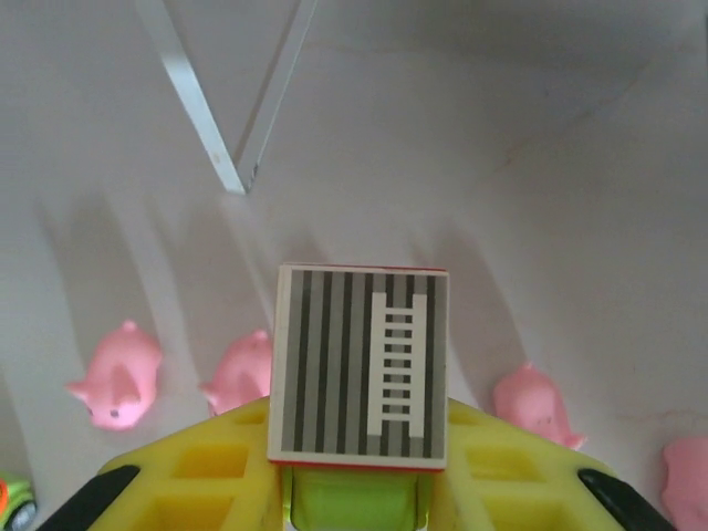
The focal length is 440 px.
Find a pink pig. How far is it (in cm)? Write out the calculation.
Location: (116, 389)
Opposite edges: (94, 357), (151, 403)
Size in the image = sqrt((151 - 94)**2 + (403 - 357)**2) = 73 px
Actual size ~ 3.3 cm
Depth = focal length * actual size / size in the image = 440 * 3.3 / 73 = 19.9 cm
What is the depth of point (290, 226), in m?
0.25
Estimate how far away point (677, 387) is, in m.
0.21
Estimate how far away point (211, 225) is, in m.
0.25
